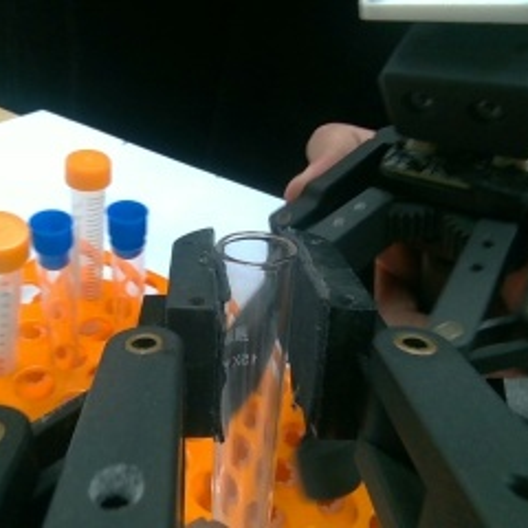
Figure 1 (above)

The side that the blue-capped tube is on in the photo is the left.
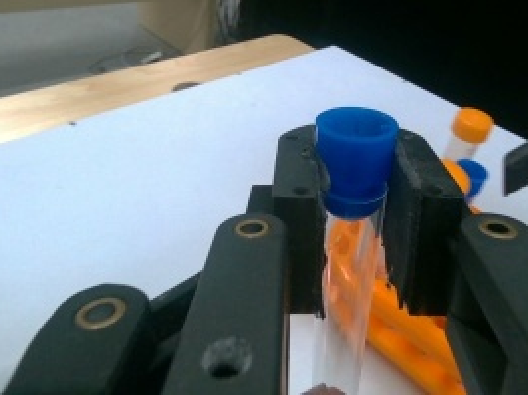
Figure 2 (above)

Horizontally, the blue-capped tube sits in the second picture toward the right.
